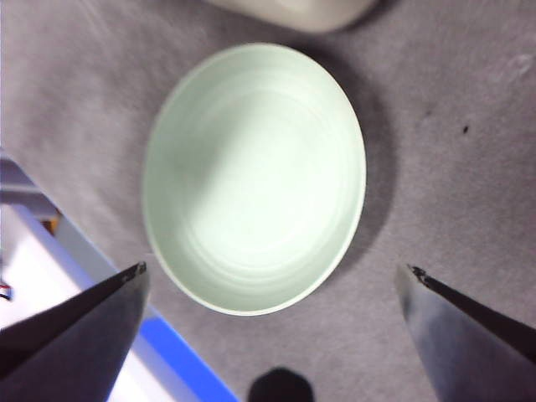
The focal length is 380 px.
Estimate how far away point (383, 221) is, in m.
0.246
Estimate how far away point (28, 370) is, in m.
0.073
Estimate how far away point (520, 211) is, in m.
0.208
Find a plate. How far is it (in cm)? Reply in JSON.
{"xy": [251, 176], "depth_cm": 29.5}
